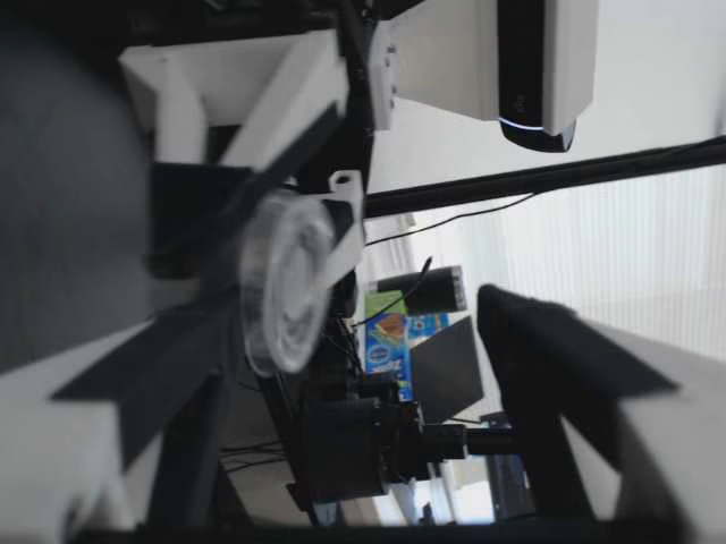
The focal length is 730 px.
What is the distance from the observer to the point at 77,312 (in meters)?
0.376

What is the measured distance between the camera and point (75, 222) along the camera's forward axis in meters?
0.385

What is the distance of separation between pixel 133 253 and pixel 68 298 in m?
0.080

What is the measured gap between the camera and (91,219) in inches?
15.82

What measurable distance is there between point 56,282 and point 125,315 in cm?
6.8

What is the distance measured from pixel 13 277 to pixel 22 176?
51 millimetres

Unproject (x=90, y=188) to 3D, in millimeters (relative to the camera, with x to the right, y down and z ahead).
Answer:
(-165, -45, 405)

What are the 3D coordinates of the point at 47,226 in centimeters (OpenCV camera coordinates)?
(-16.7, -2.1, 35.8)

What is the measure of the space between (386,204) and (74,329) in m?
0.418

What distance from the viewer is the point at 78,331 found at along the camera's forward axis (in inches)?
14.75

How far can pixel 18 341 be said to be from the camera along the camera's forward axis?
324 millimetres

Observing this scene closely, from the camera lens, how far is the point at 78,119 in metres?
0.405

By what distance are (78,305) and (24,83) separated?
11.5cm

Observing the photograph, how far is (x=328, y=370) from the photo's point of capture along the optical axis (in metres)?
0.812

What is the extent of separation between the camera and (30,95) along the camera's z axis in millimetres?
360

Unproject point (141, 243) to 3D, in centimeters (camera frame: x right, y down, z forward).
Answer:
(-15.4, -1.6, 45.8)

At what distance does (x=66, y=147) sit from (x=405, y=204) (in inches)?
15.96

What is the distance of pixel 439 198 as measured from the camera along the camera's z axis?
2.451 ft
